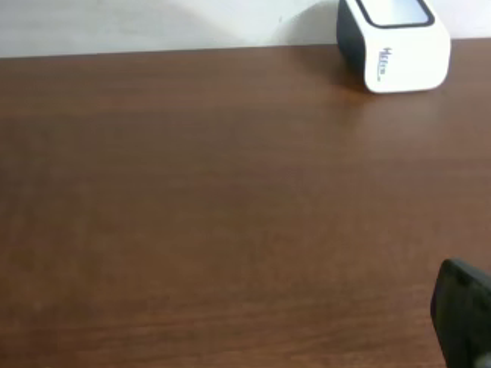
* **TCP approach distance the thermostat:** 0.40m
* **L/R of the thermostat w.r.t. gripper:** Right
